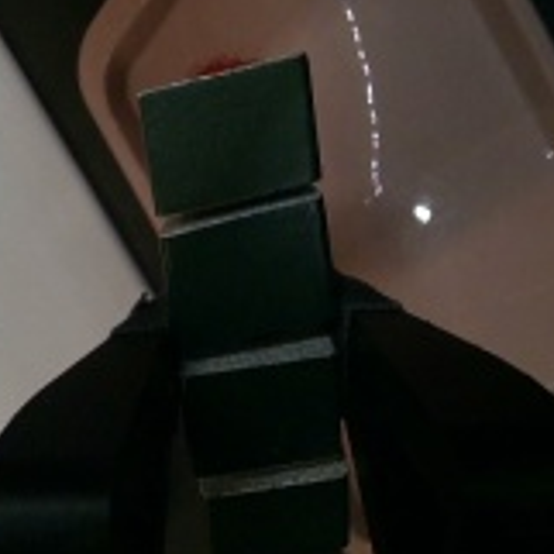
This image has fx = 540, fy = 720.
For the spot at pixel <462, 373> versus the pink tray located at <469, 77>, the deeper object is the pink tray located at <469, 77>.
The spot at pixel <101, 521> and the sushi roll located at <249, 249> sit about 4.9 centimetres from each other.
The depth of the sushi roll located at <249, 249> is 10.7 centimetres.
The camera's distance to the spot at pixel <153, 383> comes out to 9.6 centimetres.
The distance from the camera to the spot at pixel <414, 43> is 22.5 centimetres.
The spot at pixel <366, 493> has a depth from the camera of 11.7 centimetres.
